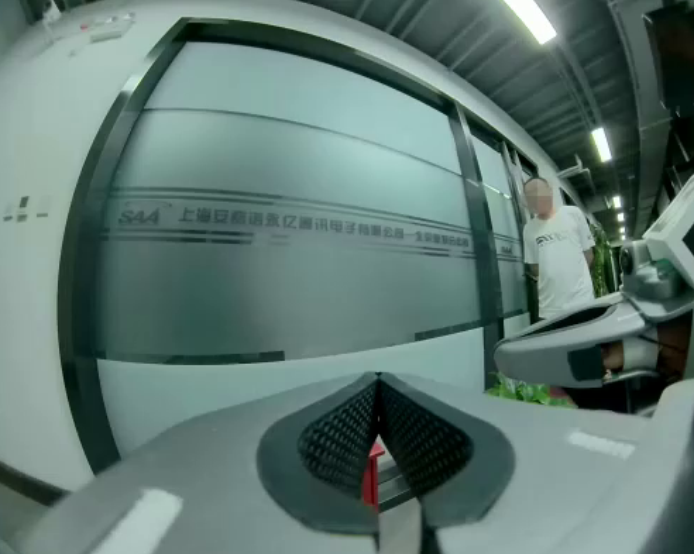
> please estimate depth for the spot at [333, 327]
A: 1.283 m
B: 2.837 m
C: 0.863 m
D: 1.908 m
C: 0.863 m
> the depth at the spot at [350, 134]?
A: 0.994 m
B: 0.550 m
A: 0.994 m
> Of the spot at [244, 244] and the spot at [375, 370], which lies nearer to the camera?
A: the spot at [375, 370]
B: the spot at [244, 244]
B: the spot at [244, 244]
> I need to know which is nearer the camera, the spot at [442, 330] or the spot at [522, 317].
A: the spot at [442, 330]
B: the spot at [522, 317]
A: the spot at [442, 330]
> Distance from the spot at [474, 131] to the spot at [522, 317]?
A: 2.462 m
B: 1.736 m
B: 1.736 m
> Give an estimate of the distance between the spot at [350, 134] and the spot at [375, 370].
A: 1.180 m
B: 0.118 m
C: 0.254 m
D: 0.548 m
A: 1.180 m
